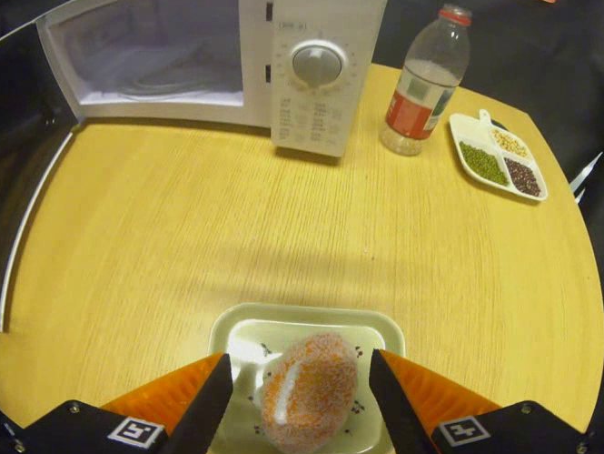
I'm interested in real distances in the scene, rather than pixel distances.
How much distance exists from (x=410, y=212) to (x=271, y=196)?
0.461 feet

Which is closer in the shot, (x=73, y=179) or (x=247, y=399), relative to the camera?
(x=247, y=399)

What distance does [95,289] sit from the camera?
21.1 cm

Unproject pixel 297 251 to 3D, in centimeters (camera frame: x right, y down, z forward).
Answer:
(-0.4, 2.4, 25.0)

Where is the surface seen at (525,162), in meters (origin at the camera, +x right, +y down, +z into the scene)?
(0.331, -0.114, 0.330)

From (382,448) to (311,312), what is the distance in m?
0.144

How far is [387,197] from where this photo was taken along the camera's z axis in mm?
290

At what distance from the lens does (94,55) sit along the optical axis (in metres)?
0.276

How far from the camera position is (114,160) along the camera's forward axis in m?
0.294

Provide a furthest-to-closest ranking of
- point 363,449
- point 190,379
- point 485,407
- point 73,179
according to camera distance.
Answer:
point 73,179 > point 363,449 > point 190,379 > point 485,407

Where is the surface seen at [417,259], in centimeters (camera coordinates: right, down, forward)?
(10.7, 3.4, 25.4)

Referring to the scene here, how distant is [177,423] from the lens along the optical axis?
0.073 meters

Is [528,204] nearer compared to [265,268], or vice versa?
[265,268]

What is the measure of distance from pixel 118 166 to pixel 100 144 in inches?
2.88

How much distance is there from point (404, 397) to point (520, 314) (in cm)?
22.8

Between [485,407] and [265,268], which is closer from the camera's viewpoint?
[485,407]

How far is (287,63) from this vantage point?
0.200 metres

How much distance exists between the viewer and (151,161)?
11.59 inches

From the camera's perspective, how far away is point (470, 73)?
48.1 cm

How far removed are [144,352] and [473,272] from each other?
309mm

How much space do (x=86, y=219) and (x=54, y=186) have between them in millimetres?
101

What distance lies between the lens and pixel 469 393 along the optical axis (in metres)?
0.087

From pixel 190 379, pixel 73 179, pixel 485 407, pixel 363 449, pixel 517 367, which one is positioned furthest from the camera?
pixel 73 179
